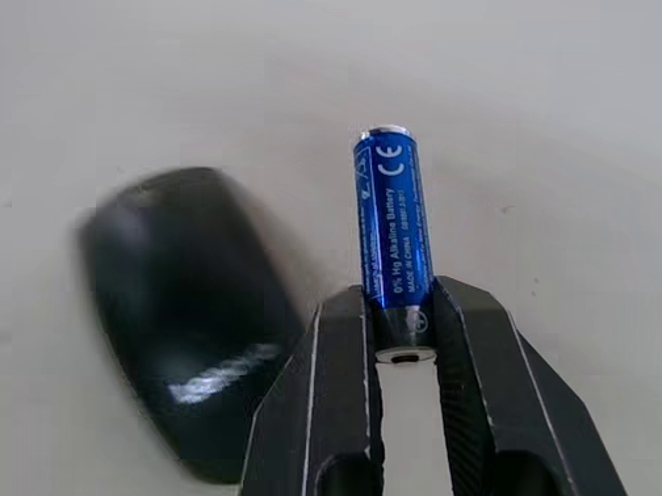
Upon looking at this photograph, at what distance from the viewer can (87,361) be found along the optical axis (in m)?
0.152

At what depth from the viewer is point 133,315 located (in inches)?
5.75

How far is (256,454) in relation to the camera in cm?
6.0

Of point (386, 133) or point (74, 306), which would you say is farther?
point (74, 306)

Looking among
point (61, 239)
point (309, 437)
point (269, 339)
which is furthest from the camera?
point (61, 239)

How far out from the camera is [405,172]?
0.348 feet

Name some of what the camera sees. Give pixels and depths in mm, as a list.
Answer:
- battery (390, 218): 101 mm

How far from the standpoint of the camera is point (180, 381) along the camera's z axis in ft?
0.448

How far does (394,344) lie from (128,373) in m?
0.086

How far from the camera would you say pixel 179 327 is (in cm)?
14.3

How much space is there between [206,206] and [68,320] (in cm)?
5.5

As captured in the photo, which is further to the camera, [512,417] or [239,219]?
[239,219]

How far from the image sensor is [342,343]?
2.91 inches

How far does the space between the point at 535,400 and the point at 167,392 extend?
0.336 feet

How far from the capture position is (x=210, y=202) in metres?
0.163

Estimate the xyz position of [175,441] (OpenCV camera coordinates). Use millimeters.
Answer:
(-40, 50, 132)

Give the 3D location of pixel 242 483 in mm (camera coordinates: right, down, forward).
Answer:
(-10, 27, 58)
